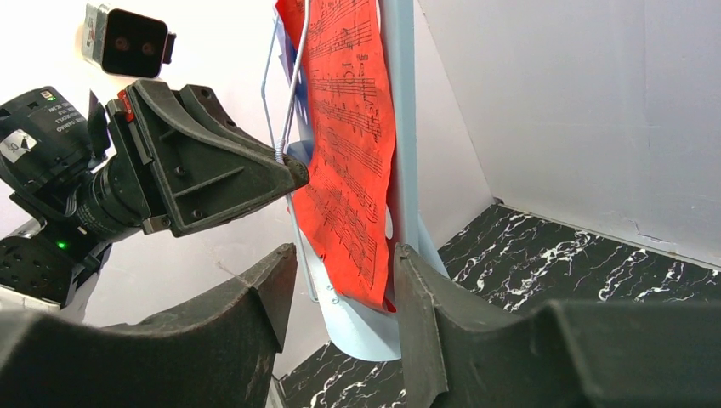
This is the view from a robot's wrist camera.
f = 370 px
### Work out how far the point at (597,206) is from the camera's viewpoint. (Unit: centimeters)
Around 75.1 cm.

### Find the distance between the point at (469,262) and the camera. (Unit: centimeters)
Around 86.4 cm.

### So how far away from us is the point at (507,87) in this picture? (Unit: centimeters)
Around 76.6 cm.

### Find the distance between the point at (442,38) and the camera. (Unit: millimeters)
Around 838 mm.

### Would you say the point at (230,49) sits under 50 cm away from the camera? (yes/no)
No.

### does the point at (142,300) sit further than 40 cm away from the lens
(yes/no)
Yes.

